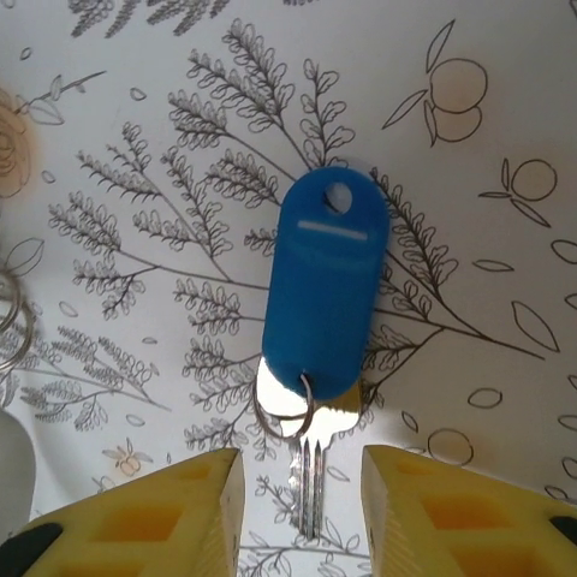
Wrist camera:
<question>how much sideways and how much vertical for the gripper to target the blue key at x=320, y=290
Report lengths in centimetres. Reply in plain English.</question>
<answer>Shift it 0.4 centimetres right and 3.2 centimetres up.</answer>
<question>With 3 centimetres more along my pointing direction, would I still be short of the blue key at x=320, y=290? Reply YES or NO.</question>
<answer>NO</answer>
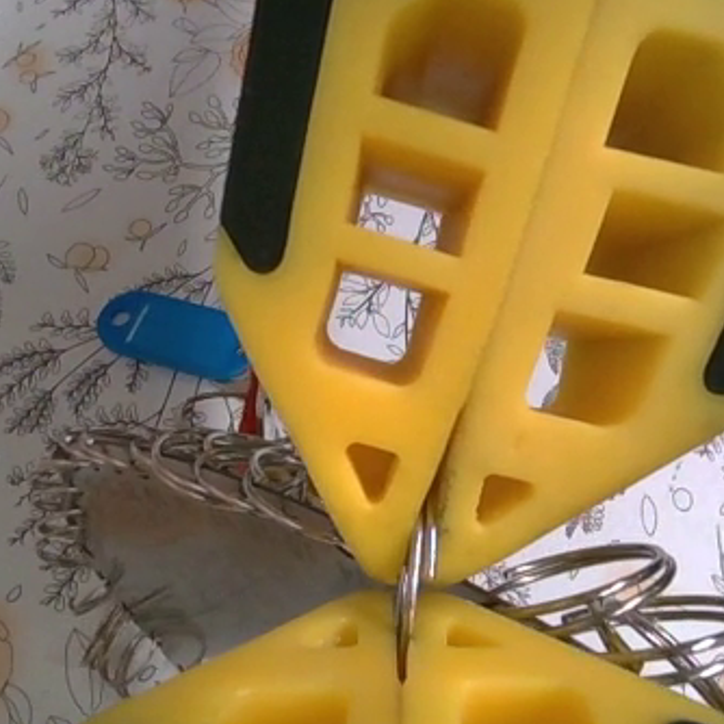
<question>With 7 centimetres more along my pointing direction, would I still be short of the blue key at x=170, y=332? Reply YES or NO.</question>
<answer>YES</answer>
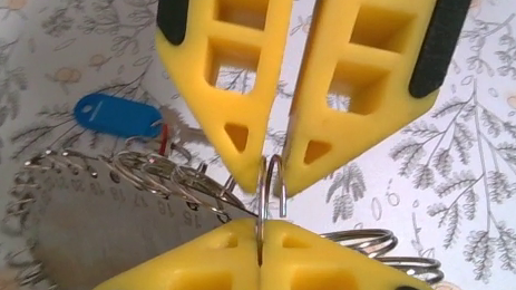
<question>With 9 centimetres more along my pointing direction, would I still be short of the blue key at x=117, y=115? Reply YES or NO.</question>
<answer>YES</answer>
